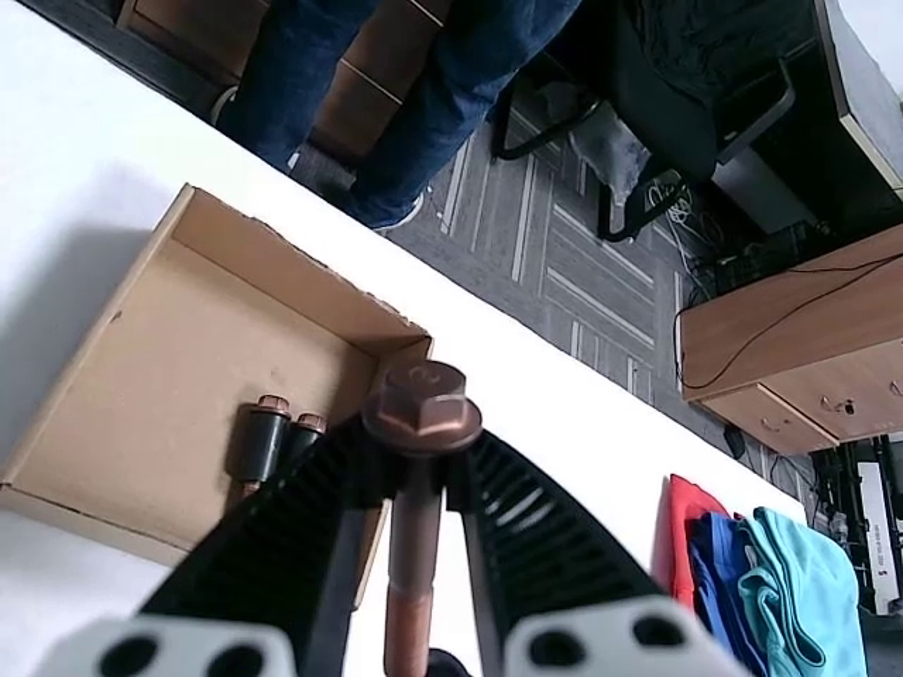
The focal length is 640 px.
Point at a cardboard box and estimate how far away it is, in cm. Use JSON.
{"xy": [220, 318], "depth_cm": 36.0}
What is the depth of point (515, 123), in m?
2.07
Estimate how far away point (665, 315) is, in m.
2.23
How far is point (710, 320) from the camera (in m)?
2.31
